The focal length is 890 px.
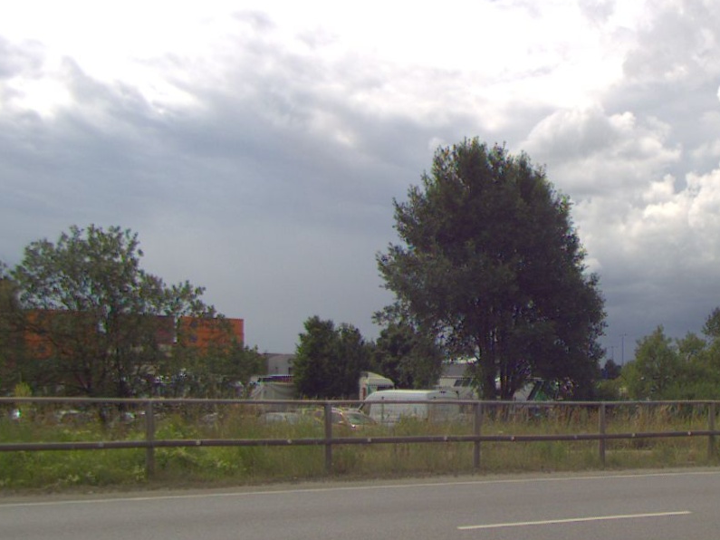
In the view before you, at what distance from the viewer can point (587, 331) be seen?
40686 mm

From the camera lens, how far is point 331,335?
67418 mm

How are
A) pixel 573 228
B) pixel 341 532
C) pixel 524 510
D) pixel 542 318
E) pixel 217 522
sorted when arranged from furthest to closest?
pixel 573 228, pixel 542 318, pixel 524 510, pixel 217 522, pixel 341 532

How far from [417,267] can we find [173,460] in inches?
1155

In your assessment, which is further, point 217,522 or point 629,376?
point 629,376

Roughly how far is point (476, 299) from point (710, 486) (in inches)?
1179

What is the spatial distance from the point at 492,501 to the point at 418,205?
108 ft

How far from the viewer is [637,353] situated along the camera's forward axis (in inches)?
1781

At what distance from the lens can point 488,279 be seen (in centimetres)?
3884

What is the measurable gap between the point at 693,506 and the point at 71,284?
57.3 ft

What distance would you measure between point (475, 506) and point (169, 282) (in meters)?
15.7

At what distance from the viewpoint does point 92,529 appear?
8.37m

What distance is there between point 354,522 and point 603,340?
34880mm

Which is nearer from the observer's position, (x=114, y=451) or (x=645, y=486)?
(x=645, y=486)

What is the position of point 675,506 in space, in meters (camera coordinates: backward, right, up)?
(-9.85, 3.68, -2.62)

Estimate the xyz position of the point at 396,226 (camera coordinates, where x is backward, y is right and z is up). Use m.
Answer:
(-42.73, 1.80, 1.94)

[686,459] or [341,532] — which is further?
[686,459]

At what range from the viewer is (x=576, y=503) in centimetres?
1010

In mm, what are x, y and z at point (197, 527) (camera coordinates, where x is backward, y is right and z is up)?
(-8769, -1558, -2407)

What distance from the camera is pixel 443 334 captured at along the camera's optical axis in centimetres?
4319

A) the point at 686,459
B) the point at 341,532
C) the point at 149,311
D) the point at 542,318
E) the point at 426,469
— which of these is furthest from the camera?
the point at 542,318

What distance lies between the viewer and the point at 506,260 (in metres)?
39.2

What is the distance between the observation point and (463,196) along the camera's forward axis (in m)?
40.9
